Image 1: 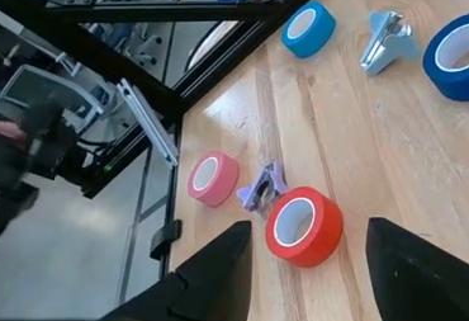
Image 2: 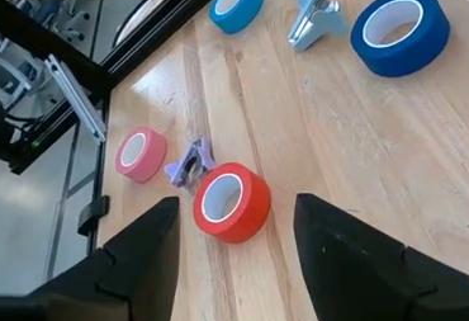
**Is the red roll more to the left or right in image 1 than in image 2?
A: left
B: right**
B

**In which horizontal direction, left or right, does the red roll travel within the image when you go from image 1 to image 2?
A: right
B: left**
B

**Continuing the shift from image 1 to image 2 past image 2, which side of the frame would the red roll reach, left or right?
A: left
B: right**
A

